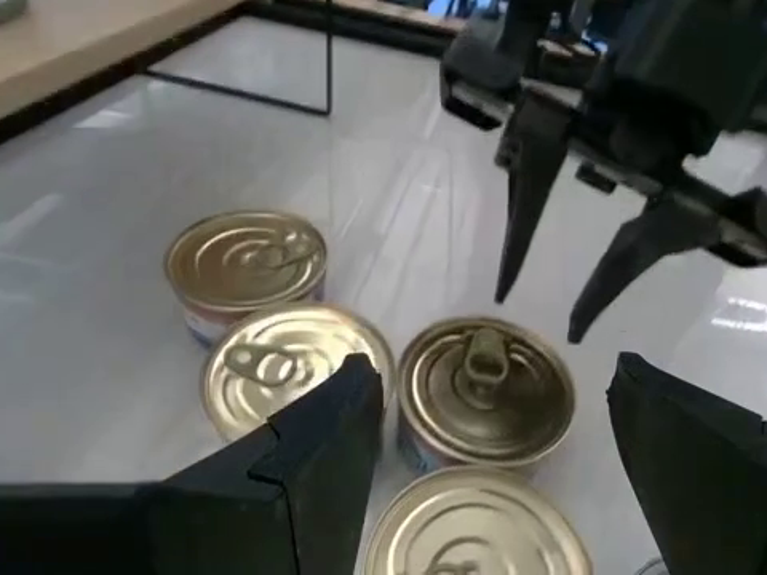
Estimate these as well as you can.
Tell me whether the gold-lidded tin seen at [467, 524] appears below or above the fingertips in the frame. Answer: The gold-lidded tin seen at [467, 524] appears below the fingertips in the frame.
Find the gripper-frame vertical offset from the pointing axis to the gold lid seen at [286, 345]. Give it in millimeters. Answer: For the arm to point straight at the gold lid seen at [286, 345], its up/down shift in the tool frame is 52 mm down.
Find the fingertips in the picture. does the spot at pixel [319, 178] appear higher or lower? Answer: In the picture, the spot at pixel [319, 178] appears higher than the fingertips.
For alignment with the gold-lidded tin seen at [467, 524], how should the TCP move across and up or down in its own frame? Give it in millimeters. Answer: You'd move 2 mm to the left and 97 mm down.
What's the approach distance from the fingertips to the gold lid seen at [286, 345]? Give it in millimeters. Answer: Around 126 mm to go.
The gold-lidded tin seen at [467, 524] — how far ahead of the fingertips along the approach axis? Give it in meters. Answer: 0.060 m.
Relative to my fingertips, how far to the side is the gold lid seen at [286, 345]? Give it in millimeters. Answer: About 87 mm to the left.
